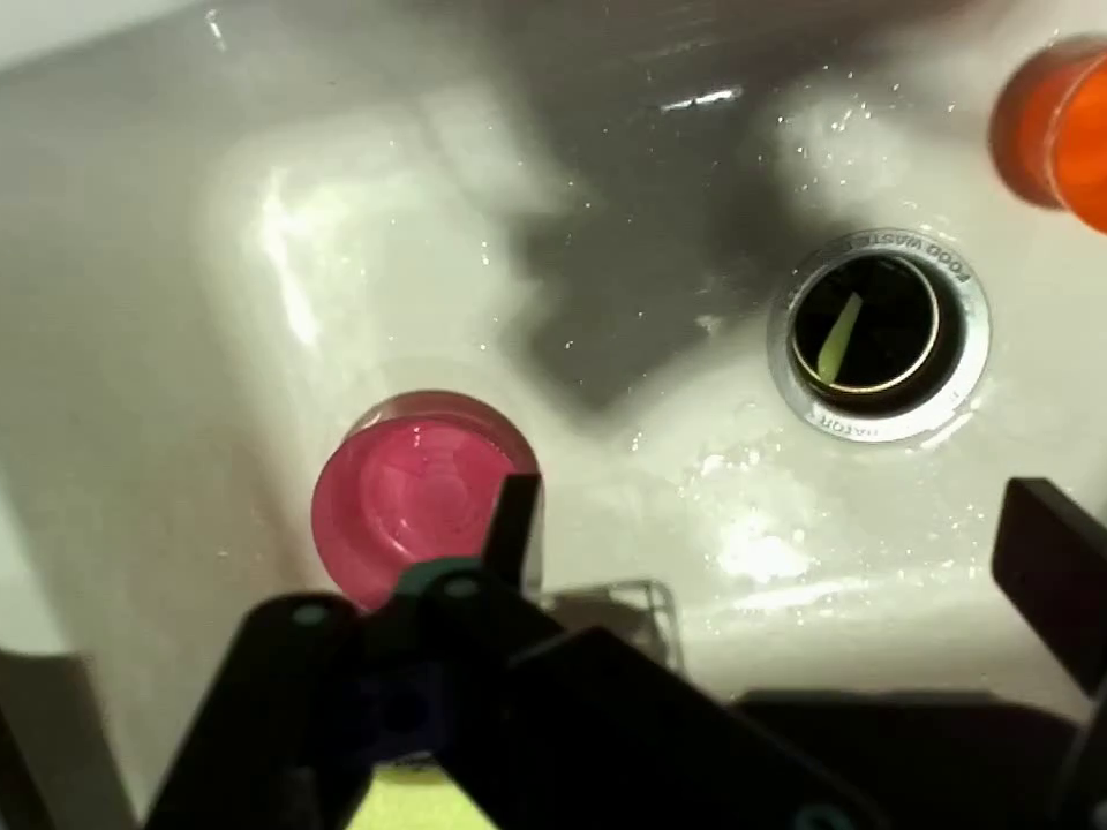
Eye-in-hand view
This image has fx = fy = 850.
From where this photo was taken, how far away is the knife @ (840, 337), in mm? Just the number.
452
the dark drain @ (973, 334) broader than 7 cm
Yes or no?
yes
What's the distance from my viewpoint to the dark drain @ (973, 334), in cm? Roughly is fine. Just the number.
44
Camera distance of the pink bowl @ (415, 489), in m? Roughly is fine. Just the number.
0.48
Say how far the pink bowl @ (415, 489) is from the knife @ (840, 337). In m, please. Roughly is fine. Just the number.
0.25
